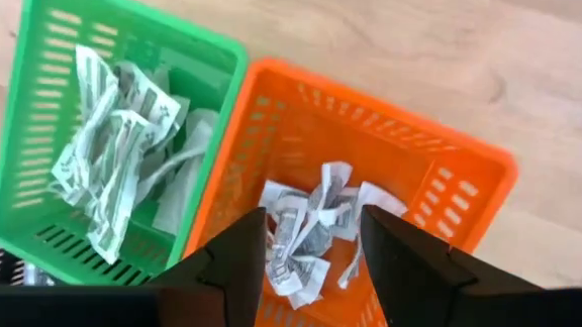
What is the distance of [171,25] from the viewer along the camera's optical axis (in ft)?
0.467

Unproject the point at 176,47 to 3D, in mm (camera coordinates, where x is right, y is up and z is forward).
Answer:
(-68, 69, 191)

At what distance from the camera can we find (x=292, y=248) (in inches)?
7.29

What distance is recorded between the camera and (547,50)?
0.162 metres

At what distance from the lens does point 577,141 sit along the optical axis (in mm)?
167

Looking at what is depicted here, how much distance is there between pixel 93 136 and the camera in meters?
0.171

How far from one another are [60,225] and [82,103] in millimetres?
84

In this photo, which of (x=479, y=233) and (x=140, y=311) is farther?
(x=479, y=233)

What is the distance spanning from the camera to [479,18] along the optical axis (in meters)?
0.165

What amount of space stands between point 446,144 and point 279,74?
0.252 feet

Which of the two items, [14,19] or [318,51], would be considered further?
[14,19]

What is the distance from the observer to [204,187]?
0.150 meters

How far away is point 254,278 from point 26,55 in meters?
0.165

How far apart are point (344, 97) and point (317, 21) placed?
7.0cm

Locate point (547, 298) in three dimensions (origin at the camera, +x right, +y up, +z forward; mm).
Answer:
(32, -17, 41)

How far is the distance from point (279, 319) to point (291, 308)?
0.012 m

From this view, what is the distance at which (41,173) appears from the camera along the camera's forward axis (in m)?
0.189

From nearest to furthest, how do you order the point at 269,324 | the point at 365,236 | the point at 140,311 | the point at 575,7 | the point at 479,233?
1. the point at 140,311
2. the point at 365,236
3. the point at 479,233
4. the point at 575,7
5. the point at 269,324

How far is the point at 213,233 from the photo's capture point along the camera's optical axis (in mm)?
171

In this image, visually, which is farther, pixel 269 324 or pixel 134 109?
pixel 269 324

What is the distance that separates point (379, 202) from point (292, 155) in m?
0.056

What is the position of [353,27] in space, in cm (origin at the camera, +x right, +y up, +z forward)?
(3.3, 7.3, 17.7)

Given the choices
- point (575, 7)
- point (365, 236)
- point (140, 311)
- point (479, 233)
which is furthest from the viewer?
point (575, 7)
